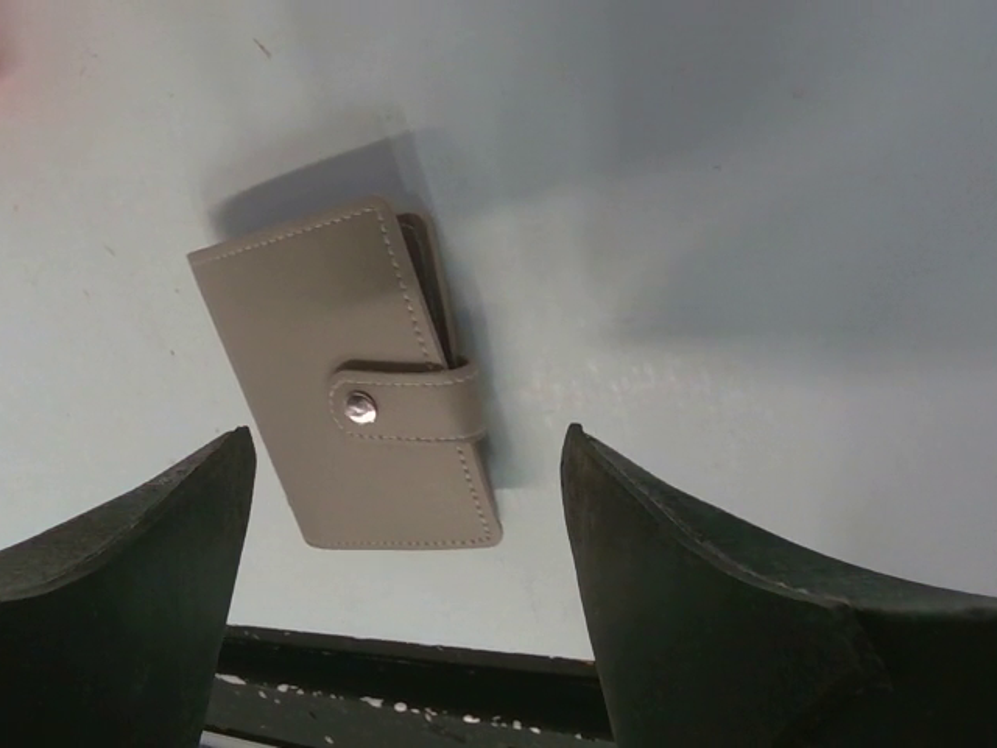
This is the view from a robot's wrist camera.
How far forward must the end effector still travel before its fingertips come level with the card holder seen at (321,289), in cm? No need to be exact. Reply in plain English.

The approach depth from the fingertips to the card holder is about 5 centimetres.

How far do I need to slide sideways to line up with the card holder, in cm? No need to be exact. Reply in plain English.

The side-to-side move that centers the gripper on the card holder is 2 centimetres left.

